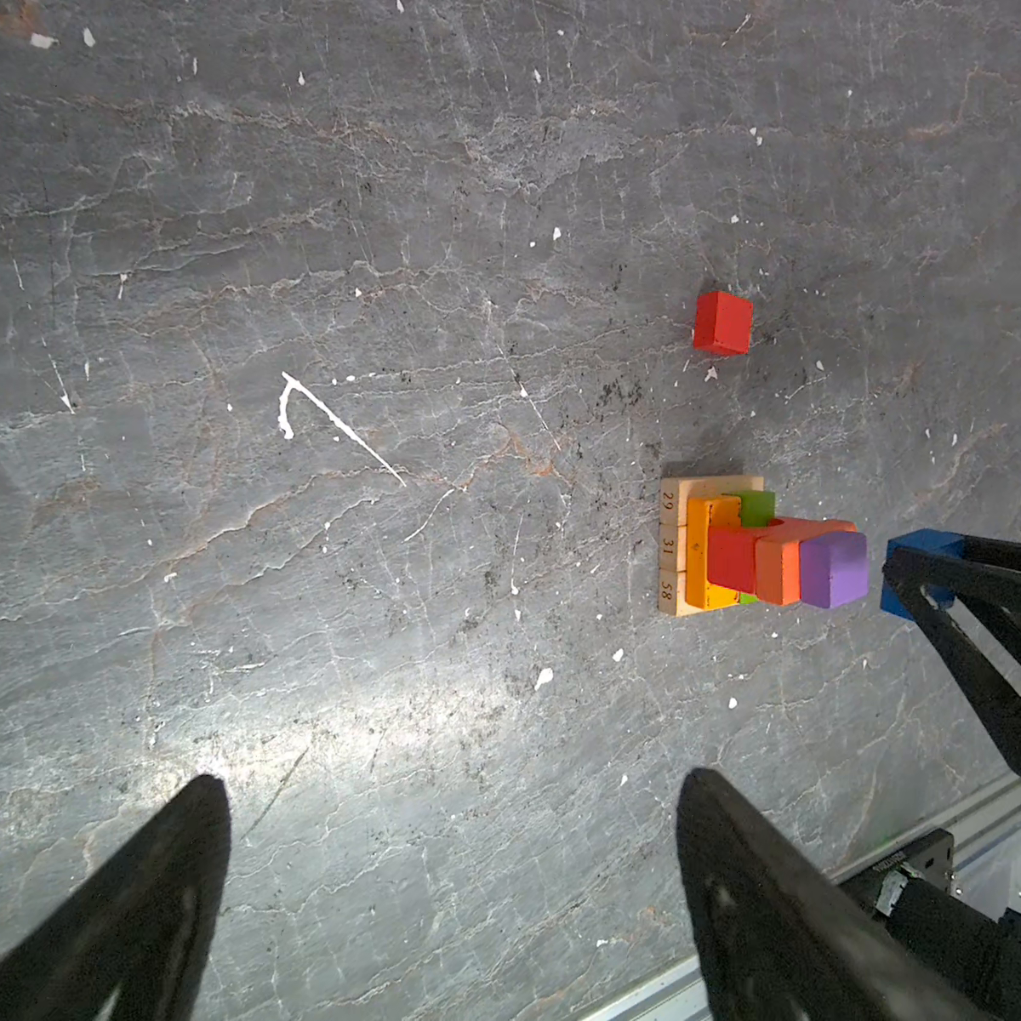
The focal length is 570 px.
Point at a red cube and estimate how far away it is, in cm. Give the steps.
Position in the image: (721, 310)
Edge pixels: (720, 354), (727, 293)
Apparent span = √((727 − 720)² + (354 − 293)²) = 61 px
Physical span ≈ 3.3 cm
Distance = focal length × physical span / apparent span = 570 × 3.3 / 61 = 30.8 cm
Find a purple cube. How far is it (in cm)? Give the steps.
Position in the image: (834, 579)
Edge pixels: (832, 533), (834, 607)
Apparent span = √((834 − 832)² + (607 − 533)²) = 74 px
Physical span ≈ 3.3 cm
Distance = focal length × physical span / apparent span = 570 × 3.3 / 74 = 25.4 cm
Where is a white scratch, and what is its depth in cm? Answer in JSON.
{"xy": [295, 385], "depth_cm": 23.7}
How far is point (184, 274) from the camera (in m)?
0.216
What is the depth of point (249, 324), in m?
0.227
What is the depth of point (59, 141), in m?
0.196
